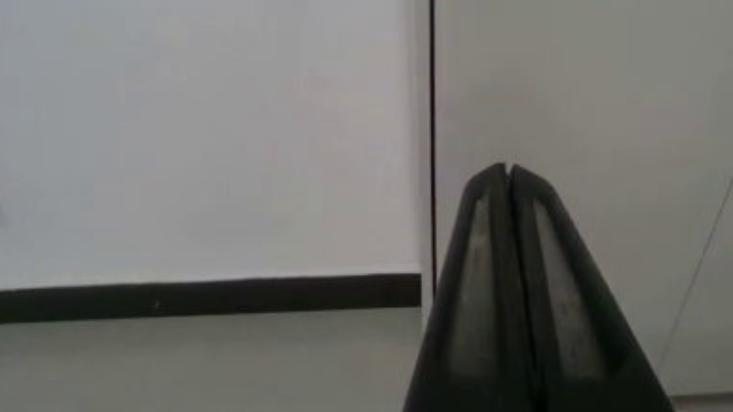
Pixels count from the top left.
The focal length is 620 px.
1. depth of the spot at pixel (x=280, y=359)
Estimated at 77.7 cm.
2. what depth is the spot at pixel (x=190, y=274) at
Roughly 78.9 cm.
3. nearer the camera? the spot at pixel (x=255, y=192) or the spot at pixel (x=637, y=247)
Closer: the spot at pixel (x=637, y=247)
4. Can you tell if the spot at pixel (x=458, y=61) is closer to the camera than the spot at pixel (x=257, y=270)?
yep
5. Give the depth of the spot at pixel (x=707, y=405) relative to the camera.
Looks like 67.9 cm.
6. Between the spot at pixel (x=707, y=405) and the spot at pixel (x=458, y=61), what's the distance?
My estimate is 57.6 cm.
